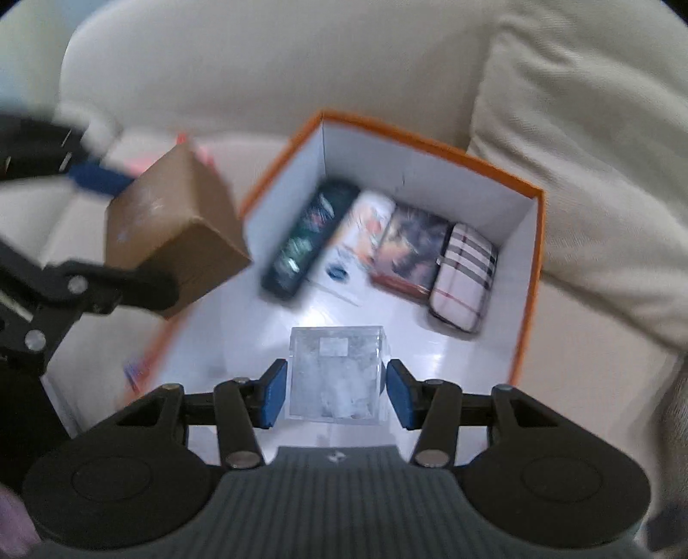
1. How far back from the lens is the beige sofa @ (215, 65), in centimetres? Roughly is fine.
38 centimetres
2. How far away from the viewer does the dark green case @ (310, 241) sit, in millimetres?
311 millimetres
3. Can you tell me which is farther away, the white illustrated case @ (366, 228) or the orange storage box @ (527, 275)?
the white illustrated case
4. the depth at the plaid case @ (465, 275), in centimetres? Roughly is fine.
30 centimetres
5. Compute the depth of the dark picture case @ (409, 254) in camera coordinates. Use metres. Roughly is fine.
0.31 metres
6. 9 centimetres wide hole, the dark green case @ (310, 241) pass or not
yes
